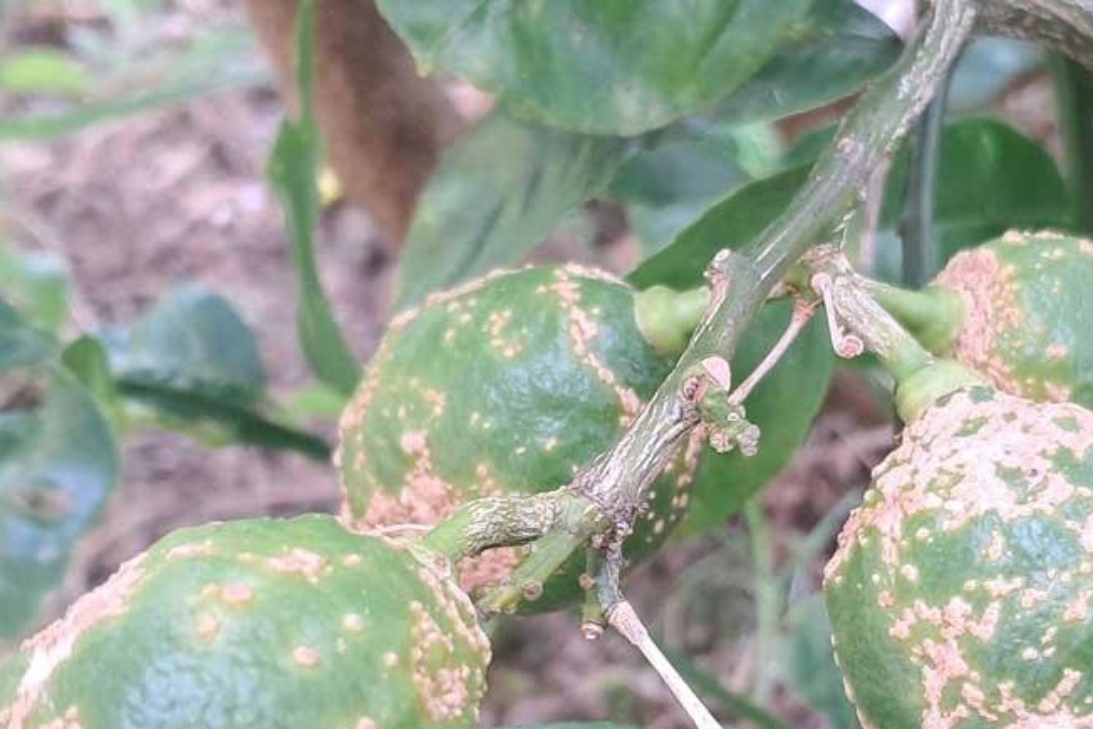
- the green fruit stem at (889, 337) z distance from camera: 212 millimeters.
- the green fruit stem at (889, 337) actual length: 19 millimeters.
